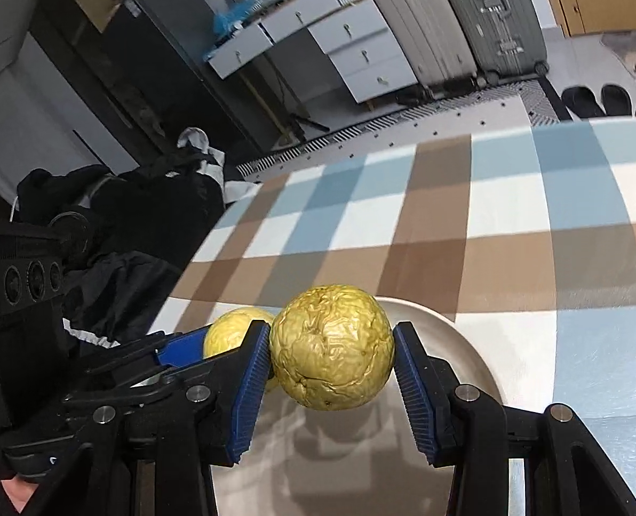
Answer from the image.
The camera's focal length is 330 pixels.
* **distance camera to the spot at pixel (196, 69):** 1579 mm
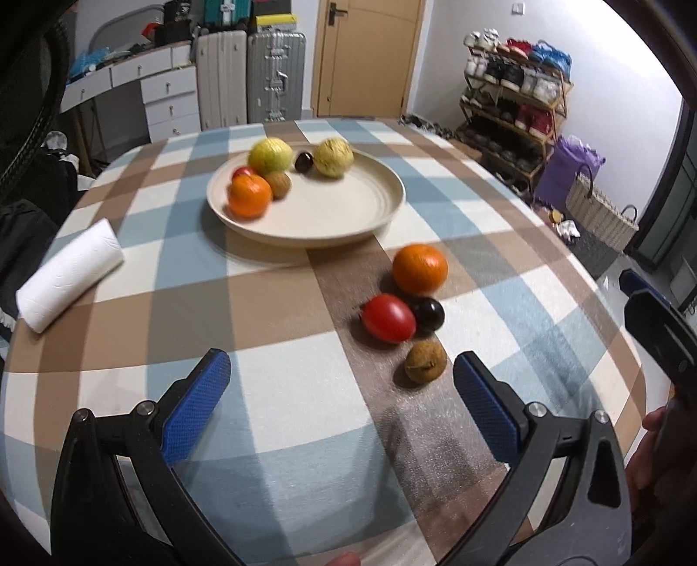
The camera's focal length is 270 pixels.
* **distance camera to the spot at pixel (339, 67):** 1730 mm
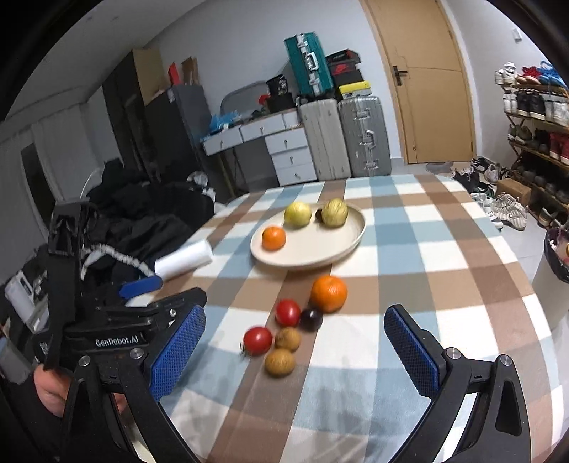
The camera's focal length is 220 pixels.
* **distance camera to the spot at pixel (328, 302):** 228 mm
